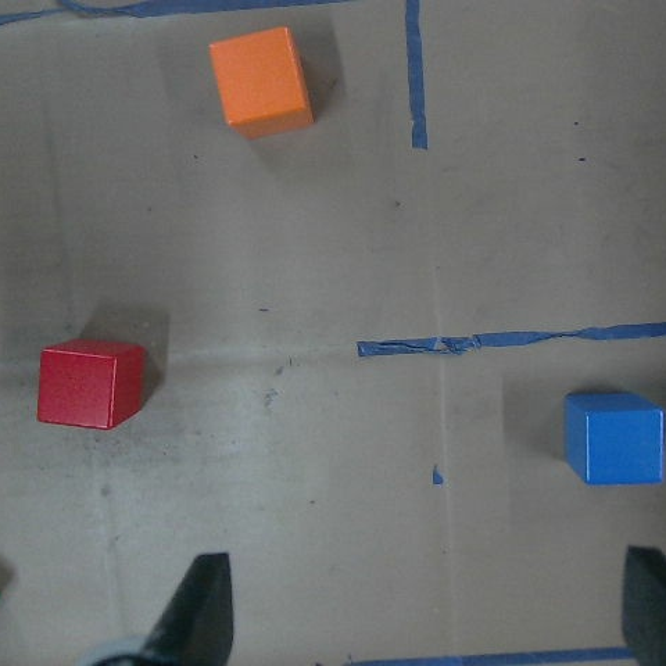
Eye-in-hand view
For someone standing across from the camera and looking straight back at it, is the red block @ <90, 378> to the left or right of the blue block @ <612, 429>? Right.
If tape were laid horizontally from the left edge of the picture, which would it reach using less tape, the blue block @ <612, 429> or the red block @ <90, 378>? The red block.
